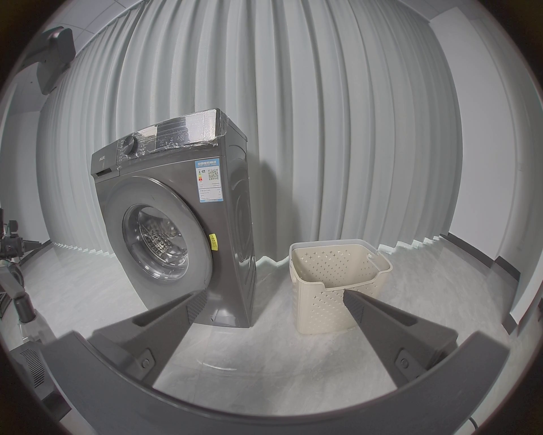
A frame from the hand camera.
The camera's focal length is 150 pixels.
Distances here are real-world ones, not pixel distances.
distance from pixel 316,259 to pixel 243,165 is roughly 53.7 cm
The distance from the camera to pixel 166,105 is 70.5 cm.
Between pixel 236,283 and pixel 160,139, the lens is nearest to pixel 160,139.
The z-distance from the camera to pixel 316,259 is 67.6 cm.
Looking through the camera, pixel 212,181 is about 35.7 cm away.
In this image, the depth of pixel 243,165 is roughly 57.8 cm.
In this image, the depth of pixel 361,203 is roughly 95.1 cm.
